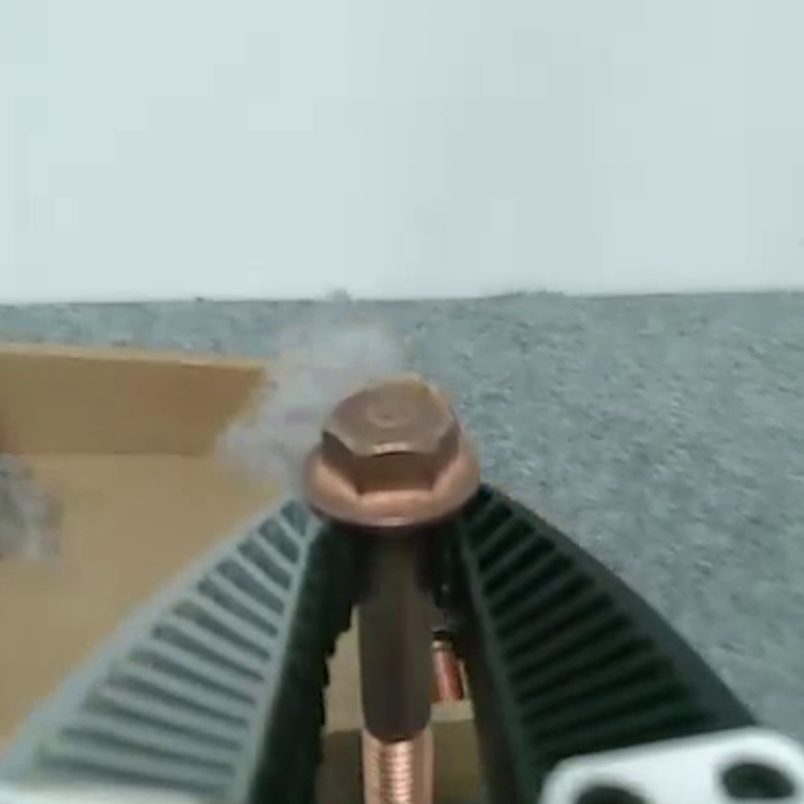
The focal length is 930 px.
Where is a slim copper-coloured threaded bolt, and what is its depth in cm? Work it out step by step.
Location: (399, 767)
Edge pixels: (364, 796), (430, 794)
Size in pixels = sqrt((430 - 364)^2 + (796 - 794)^2) = 66 px
Real size ≈ 1.1 cm
Depth = focal length * real size / size in pixels = 930 * 1.1 / 66 = 15.5 cm
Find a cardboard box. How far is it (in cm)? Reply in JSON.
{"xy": [113, 426], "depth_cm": 31.7}
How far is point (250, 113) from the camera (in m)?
0.400
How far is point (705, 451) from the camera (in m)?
0.397
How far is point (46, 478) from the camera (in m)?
0.307
